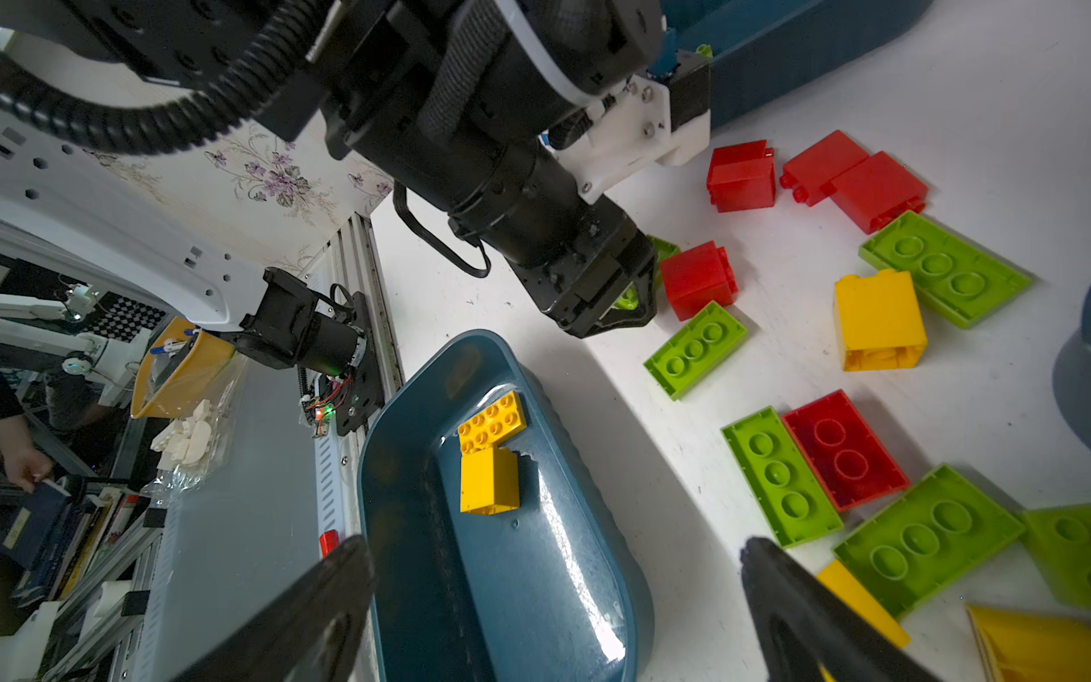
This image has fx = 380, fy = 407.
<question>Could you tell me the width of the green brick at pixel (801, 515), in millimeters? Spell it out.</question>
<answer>thirty-one millimetres</answer>
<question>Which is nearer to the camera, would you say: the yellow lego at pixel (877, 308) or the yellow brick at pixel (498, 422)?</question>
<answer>the yellow lego</answer>
